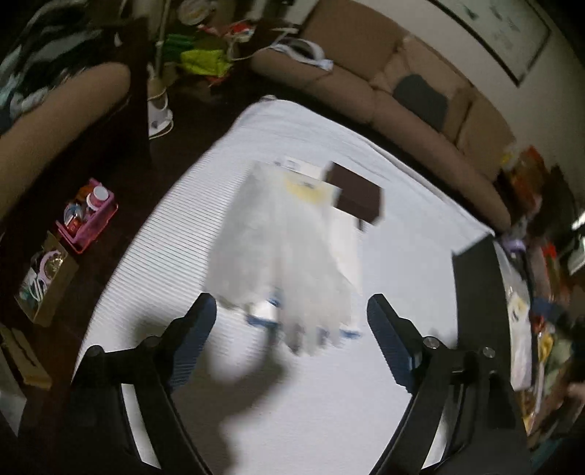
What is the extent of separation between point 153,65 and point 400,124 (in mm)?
1190

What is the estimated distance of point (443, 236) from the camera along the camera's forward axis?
443mm

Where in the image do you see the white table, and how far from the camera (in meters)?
(402, 292), 0.313 meters

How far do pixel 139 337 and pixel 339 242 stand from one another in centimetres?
23.7

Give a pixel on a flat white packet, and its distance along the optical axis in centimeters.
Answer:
(346, 249), 24.8 centimeters

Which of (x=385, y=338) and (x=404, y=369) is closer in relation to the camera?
(x=404, y=369)

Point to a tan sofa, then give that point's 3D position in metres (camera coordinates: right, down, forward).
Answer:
[399,118], at (0.510, -0.551, 0.865)

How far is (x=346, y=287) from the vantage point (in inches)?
8.85

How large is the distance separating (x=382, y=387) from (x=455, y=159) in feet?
3.994

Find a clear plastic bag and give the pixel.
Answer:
(282, 256)

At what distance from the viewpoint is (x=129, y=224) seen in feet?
1.951

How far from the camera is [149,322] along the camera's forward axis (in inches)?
7.14

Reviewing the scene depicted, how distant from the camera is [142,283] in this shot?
19.7 centimetres

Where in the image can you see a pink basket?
[91, 221]

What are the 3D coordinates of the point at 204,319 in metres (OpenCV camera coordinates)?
(-0.041, 0.040, 0.097)

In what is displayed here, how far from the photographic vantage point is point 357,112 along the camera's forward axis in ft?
2.738

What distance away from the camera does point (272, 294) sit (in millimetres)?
207

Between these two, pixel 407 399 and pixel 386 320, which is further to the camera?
pixel 407 399

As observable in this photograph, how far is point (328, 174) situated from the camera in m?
0.317

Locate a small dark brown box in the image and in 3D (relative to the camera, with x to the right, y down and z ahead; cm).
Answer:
[357, 197], at (9.4, -5.4, 30.6)

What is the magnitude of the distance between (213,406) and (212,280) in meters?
0.128

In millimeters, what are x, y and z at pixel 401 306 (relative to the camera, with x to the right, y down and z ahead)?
(166, 106, 298)

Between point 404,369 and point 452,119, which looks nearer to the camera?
point 404,369
